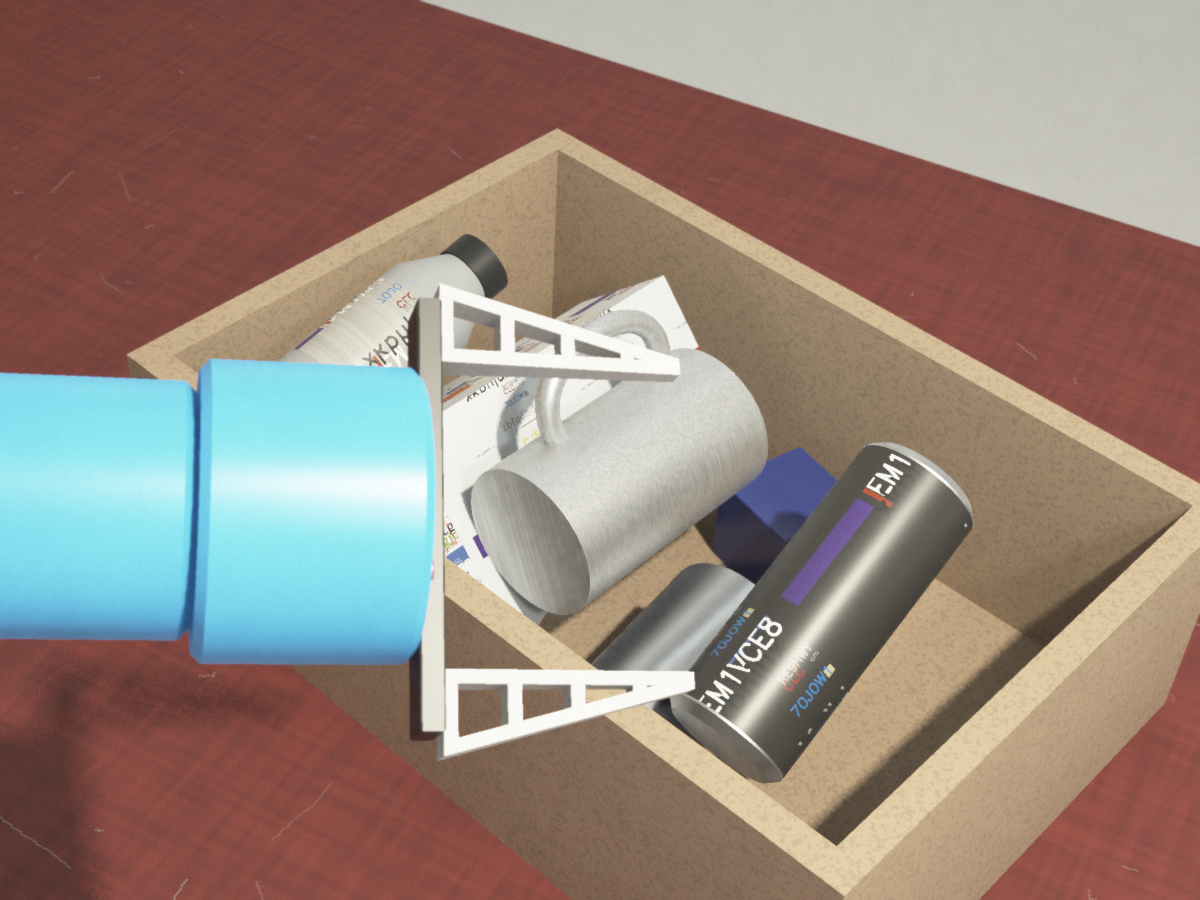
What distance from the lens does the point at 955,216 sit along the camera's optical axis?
1098 millimetres

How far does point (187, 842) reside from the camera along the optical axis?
74.2 centimetres

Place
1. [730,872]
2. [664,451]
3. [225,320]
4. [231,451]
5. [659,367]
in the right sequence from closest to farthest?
[231,451] → [659,367] → [730,872] → [664,451] → [225,320]

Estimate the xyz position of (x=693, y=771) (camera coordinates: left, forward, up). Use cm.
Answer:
(-3.2, 62.9, -10.9)

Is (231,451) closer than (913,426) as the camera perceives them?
Yes

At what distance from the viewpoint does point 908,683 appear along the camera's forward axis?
0.819m

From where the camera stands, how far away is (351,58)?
120.0cm

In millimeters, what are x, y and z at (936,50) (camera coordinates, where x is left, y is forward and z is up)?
(-447, 2464, 530)

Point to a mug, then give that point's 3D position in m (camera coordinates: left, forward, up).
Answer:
(617, 473), at (-0.007, 0.732, -0.009)

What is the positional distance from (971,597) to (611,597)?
166 mm

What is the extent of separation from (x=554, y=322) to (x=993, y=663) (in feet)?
1.425

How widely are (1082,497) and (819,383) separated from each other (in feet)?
0.455

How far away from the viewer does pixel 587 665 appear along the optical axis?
662mm

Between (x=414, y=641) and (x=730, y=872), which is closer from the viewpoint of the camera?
(x=414, y=641)

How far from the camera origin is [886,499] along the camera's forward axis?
2.314 ft

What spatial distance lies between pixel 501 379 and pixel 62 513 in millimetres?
399

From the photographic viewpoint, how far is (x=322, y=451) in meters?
0.405

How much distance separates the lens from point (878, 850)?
609 millimetres
